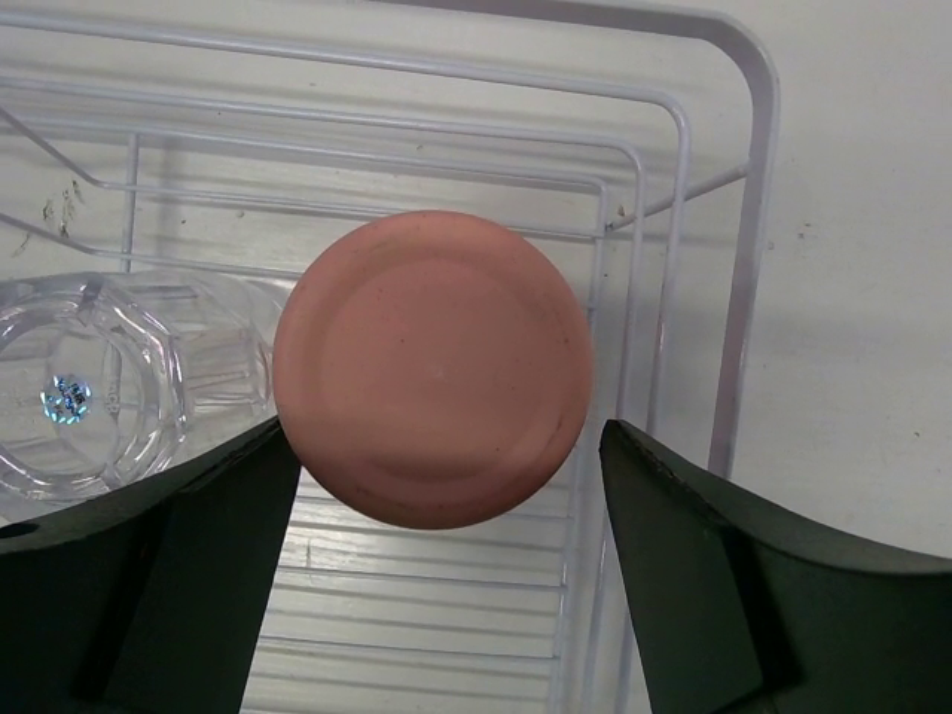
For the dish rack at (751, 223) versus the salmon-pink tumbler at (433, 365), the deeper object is the dish rack.
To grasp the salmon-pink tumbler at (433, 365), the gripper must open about 5.8 centimetres.
